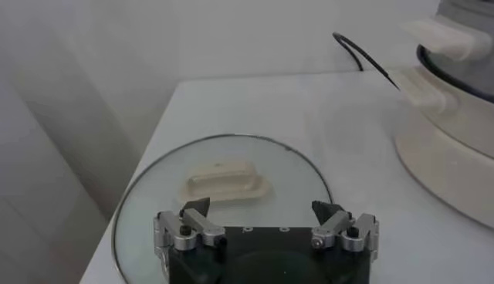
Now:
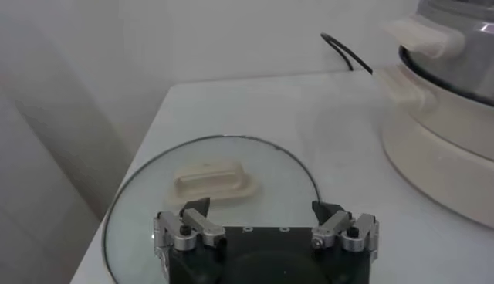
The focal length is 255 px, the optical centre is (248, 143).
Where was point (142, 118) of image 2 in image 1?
[149, 115]
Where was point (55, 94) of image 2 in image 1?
[63, 90]
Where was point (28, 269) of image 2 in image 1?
[35, 264]
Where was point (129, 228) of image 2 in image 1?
[139, 227]
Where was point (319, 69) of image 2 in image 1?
[330, 69]
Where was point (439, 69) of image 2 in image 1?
[461, 71]
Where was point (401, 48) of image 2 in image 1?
[420, 49]
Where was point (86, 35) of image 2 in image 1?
[95, 31]
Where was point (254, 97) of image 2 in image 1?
[263, 96]
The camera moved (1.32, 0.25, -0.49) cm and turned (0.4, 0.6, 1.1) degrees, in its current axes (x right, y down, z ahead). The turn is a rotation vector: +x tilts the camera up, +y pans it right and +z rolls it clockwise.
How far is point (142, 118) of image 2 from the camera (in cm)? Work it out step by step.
Match in image 1: (149, 115)
Lens distortion: small
Corrected for the turn = (149, 115) rotated by (-0.4, -0.6, -1.1) degrees = (145, 119)
Disparity in x = 145 - 142 = 3 px, too small to triangulate
Estimated depth: about 67.9 cm
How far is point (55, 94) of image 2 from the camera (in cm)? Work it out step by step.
Match in image 1: (63, 90)
Lens distortion: small
Corrected for the turn = (63, 90) rotated by (-0.4, -0.6, -1.1) degrees = (58, 95)
Disparity in x = 58 - 55 = 3 px, too small to triangulate
Estimated depth: about 62.5 cm
